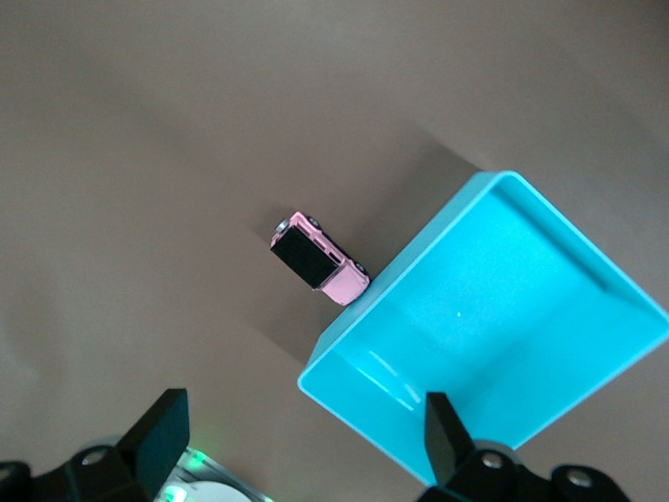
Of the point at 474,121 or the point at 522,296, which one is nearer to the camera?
the point at 474,121

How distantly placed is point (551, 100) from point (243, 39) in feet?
1.136

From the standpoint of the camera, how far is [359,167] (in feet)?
1.565

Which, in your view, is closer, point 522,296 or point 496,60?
point 496,60

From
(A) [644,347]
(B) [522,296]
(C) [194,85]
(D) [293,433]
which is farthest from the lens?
(D) [293,433]

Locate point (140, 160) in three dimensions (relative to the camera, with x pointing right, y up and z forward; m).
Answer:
(-0.241, 0.113, 0.494)

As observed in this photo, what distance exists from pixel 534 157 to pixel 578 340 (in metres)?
0.220

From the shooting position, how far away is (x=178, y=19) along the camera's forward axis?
0.444 meters

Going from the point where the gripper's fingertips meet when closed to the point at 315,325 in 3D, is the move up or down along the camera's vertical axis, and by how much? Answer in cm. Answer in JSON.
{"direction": "down", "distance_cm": 3.8}

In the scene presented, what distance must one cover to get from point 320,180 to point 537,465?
511 millimetres

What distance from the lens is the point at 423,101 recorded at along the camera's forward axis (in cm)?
45.0

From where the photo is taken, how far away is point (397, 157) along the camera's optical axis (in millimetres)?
470

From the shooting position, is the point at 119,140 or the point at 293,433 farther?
the point at 293,433

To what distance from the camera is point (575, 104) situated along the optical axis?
43.8cm

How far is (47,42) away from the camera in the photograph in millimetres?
462

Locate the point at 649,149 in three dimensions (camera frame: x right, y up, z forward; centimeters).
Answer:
(34.8, 11.5, 44.5)

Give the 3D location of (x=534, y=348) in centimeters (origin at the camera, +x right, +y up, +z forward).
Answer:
(25.4, -12.4, 51.7)

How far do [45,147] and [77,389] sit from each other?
353 mm

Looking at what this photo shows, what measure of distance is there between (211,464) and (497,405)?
0.435 meters

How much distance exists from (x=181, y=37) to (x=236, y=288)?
304 millimetres

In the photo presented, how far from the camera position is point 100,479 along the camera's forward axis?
0.321 ft

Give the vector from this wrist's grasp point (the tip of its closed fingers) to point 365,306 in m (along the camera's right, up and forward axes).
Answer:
(0.041, 0.001, 0.275)

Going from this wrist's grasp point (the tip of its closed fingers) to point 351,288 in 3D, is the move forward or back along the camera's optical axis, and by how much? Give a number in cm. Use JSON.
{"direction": "forward", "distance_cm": 31.6}

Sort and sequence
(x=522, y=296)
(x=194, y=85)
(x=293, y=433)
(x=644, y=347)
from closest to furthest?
(x=644, y=347)
(x=194, y=85)
(x=522, y=296)
(x=293, y=433)

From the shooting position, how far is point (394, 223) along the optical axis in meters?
0.492

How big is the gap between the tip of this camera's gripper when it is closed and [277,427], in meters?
0.480

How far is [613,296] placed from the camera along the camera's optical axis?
0.468 metres
